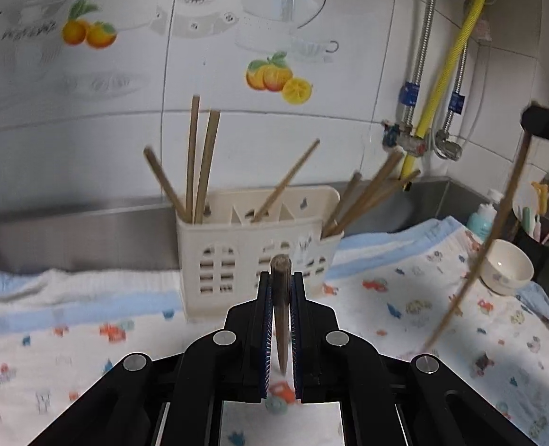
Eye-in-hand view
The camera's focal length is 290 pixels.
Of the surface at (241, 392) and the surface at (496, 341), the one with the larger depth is the surface at (496, 341).
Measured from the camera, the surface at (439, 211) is 664 mm away.
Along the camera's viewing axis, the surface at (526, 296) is 404 mm out.
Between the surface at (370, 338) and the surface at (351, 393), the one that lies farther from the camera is the surface at (370, 338).
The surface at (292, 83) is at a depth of 356 mm.
